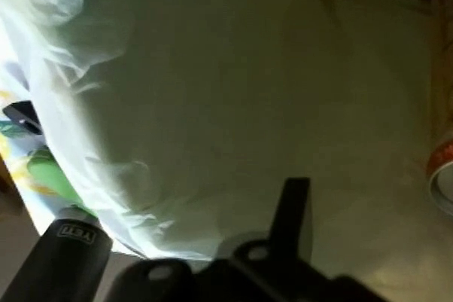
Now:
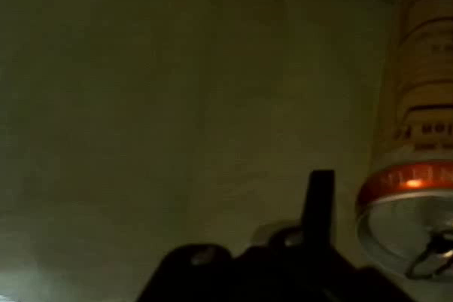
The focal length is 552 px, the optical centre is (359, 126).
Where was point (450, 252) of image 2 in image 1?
out of view
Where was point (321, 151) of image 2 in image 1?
[388, 136]
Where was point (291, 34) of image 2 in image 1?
[352, 48]
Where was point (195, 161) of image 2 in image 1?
[301, 153]
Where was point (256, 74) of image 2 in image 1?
[332, 83]
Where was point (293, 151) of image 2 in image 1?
[369, 138]
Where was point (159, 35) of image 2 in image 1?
[261, 64]
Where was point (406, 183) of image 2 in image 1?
out of view
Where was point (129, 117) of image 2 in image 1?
[254, 127]
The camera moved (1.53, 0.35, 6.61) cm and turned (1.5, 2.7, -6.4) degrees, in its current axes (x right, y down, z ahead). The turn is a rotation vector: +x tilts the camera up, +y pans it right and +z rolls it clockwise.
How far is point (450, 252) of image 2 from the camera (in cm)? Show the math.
Same point in image 1: out of view, so can't triangulate
Estimated depth ≈ 14.7 cm
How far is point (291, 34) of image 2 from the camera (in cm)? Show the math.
Same point in image 1: (352, 48)
Lens distortion: small
With the camera's turn undone = (352, 48) rotated by (-1.5, -2.7, 6.4) degrees = (334, 61)
Disparity in x = 334 - 291 = 43 px
Pixels from centre = 334 - 359 = -25 px
Depth = (focal length · move right - pixels from centre · move ahead) / disparity = (552 · 1.53 - (-25) · 6.61) / 43 = (844.56 - (-165.25)) / 43 = 1009.81 / 43 = 23.5 cm
